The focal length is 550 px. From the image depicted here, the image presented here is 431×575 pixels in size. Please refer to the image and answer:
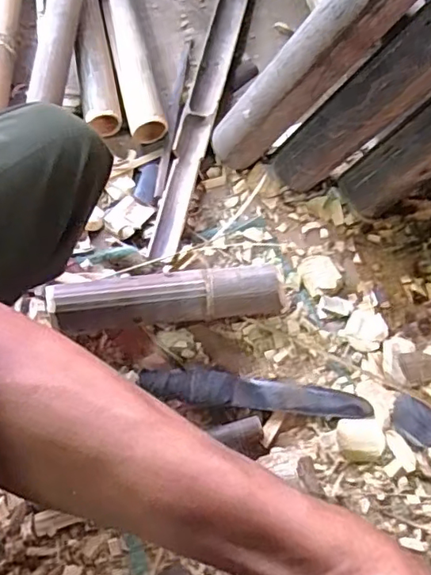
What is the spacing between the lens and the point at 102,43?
0.75 meters

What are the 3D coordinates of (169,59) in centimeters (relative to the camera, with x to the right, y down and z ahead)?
(-7.0, -34.9, 80.5)

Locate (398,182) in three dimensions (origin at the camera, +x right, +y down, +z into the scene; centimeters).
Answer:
(21.7, -12.8, 65.6)

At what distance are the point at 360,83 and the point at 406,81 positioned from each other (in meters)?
0.06

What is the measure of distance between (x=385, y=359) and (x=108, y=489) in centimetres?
47.8

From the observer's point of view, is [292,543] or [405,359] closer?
[292,543]

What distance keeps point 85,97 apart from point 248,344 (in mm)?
381

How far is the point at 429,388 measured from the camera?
2.136 feet

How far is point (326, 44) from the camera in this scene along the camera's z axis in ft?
1.84

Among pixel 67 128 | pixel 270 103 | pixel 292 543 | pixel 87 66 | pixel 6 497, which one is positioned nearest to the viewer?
pixel 292 543

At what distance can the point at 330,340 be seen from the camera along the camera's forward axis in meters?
0.67

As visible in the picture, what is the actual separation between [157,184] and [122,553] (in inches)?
16.49

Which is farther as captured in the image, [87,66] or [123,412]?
[87,66]

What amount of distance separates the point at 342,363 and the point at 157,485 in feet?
1.48

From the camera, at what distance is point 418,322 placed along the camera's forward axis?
0.69 m

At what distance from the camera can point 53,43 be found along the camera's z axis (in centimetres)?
70.8

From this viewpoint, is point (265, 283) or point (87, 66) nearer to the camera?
point (265, 283)

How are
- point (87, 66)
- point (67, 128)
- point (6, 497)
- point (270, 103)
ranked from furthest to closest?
point (87, 66), point (270, 103), point (6, 497), point (67, 128)

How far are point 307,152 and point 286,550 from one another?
52.0cm

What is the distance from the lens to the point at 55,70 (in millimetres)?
725

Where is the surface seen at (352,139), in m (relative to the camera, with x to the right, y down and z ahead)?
(0.160, -0.175, 0.637)

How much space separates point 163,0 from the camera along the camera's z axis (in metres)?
0.85

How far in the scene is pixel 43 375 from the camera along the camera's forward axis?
0.25 metres
